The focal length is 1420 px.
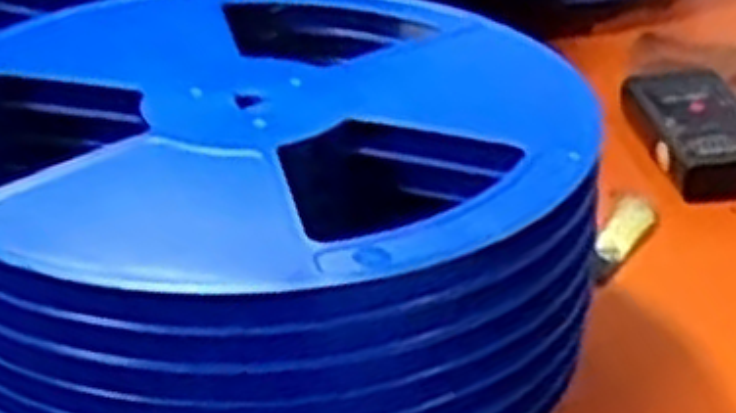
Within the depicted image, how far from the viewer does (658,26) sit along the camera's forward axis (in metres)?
1.141

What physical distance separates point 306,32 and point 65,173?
0.231 m

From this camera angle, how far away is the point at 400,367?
0.562 m

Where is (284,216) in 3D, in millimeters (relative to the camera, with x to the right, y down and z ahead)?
(-34, 4, 586)

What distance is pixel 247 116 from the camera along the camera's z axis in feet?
2.165

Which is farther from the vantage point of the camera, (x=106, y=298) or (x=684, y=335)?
(x=684, y=335)

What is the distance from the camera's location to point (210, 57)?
2.337ft

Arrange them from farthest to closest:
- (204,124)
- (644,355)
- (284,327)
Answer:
1. (644,355)
2. (204,124)
3. (284,327)

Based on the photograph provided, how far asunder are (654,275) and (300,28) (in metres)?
0.250

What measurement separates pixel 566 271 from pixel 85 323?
20.3 cm

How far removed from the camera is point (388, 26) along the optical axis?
2.604 feet

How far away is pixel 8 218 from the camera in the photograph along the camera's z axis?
1.857 feet

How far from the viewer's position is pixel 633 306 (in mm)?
801

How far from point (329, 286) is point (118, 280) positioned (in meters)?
0.080

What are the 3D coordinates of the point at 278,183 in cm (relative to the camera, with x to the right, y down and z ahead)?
(-3.8, -1.0, 60.3)

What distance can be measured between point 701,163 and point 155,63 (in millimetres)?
373

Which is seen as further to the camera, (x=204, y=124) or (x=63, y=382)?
(x=204, y=124)

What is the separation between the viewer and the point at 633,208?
87.0 centimetres

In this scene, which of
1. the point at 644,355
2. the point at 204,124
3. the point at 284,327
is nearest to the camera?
the point at 284,327

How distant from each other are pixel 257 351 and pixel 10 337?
10.3 cm

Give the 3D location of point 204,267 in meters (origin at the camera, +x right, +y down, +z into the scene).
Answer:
(-0.062, 0.023, 0.538)

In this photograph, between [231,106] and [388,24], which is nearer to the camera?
[231,106]

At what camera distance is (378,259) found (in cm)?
54.8
